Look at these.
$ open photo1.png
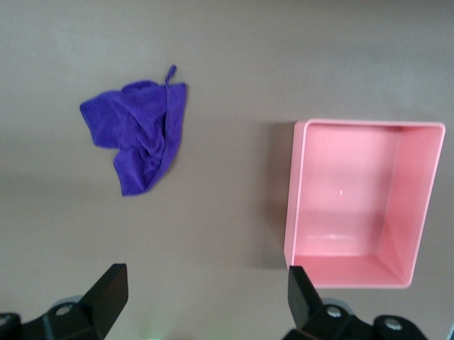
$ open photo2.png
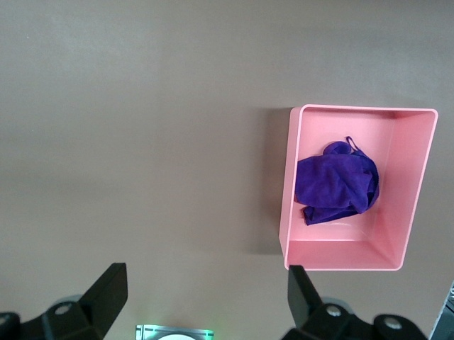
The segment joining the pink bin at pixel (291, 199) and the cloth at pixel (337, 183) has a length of 119mm.
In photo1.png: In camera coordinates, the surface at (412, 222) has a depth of 532mm.
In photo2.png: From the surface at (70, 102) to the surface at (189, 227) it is 355mm.
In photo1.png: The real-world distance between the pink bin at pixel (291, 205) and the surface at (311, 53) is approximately 297mm.
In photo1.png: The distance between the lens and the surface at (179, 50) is 513mm.
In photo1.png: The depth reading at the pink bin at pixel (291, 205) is 558mm.
